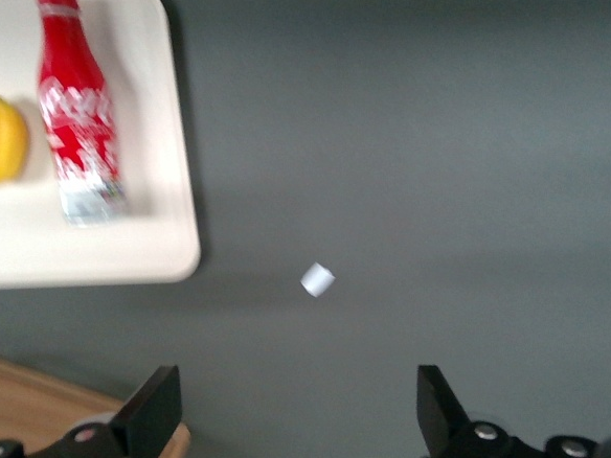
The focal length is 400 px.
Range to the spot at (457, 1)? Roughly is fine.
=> ~34 cm
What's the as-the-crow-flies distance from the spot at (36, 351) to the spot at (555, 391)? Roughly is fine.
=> ~57 cm
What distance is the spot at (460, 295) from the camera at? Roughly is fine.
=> ~41 cm
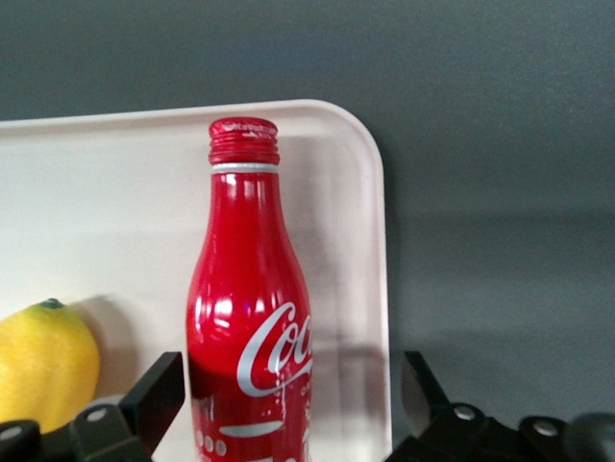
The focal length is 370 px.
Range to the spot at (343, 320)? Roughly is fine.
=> ~19 cm
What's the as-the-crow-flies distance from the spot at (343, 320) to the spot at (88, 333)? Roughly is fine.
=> ~12 cm
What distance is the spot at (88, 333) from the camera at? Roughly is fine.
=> ~17 cm
